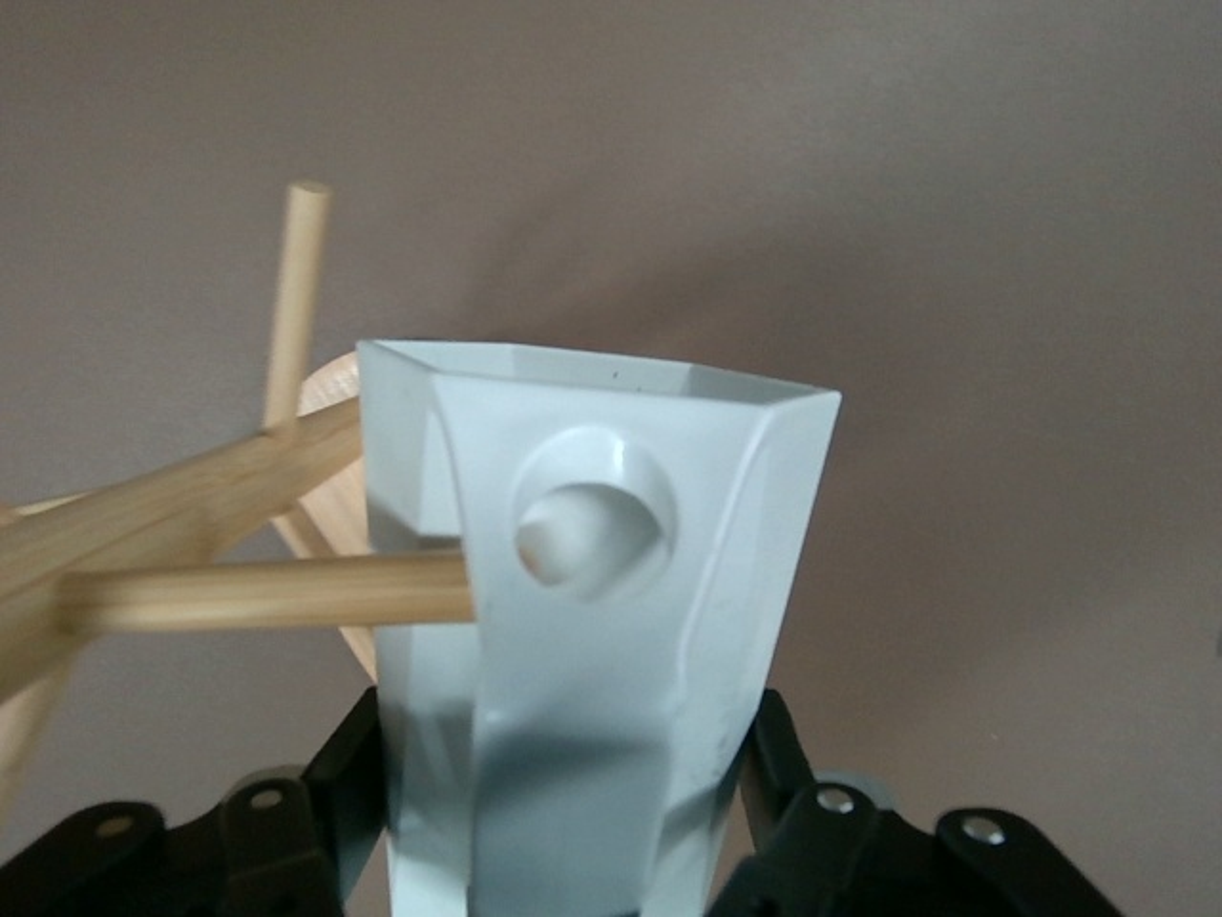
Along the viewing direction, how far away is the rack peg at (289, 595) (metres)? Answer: 0.106 metres, roughly.
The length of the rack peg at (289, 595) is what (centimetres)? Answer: That's around 6.1 centimetres.
